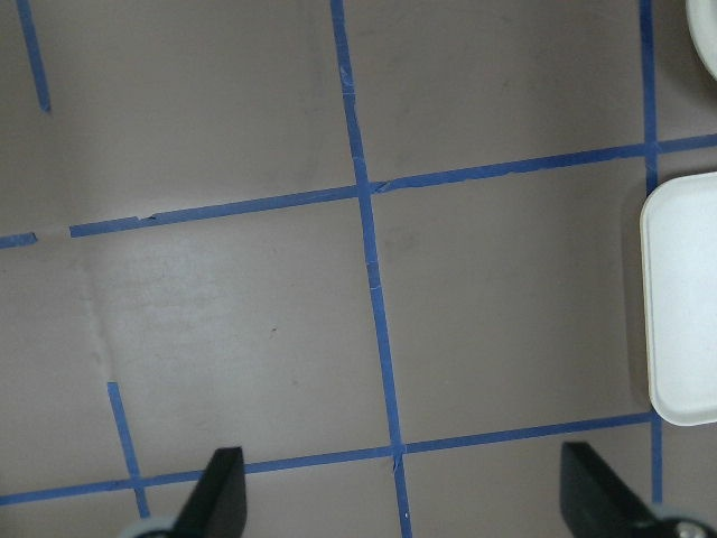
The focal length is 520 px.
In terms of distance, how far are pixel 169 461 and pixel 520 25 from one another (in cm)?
48.2

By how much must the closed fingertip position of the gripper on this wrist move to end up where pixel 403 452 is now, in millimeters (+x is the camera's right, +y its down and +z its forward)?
(28, 111, 320)

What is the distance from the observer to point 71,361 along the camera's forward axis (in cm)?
46.2

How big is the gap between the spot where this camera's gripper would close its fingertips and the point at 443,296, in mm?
298

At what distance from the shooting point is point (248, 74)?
0.413 m

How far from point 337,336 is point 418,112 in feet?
0.658

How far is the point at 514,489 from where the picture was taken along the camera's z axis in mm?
488

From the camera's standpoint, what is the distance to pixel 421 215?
436mm

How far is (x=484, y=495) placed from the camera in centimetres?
48.9

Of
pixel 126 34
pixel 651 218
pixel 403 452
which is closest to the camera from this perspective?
pixel 126 34

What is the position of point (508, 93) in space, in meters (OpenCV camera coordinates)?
(0.117, -0.140, 0.416)

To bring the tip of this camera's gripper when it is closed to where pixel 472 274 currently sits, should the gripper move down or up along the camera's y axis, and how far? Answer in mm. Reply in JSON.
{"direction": "up", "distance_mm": 53}

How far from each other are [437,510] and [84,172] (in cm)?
43.5

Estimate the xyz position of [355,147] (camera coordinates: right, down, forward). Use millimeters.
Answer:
(-4, -99, 425)

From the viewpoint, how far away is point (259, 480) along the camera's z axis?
19.16 inches

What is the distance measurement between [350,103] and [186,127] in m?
0.134

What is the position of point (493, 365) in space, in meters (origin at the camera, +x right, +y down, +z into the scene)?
(0.118, 0.086, 0.463)

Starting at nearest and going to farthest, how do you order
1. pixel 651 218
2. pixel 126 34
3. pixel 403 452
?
1. pixel 126 34
2. pixel 651 218
3. pixel 403 452

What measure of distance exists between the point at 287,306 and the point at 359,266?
0.236ft

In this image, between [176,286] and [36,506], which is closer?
[176,286]

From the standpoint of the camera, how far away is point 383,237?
0.440m

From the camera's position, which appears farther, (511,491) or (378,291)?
(511,491)

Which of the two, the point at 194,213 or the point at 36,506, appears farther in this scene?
the point at 36,506

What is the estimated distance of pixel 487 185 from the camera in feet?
1.413

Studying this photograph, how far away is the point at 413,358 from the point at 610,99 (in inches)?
10.53

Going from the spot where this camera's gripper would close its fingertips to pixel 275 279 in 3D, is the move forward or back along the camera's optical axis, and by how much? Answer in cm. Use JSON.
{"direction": "forward", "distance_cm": 28.7}

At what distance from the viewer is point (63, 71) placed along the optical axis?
0.413 m
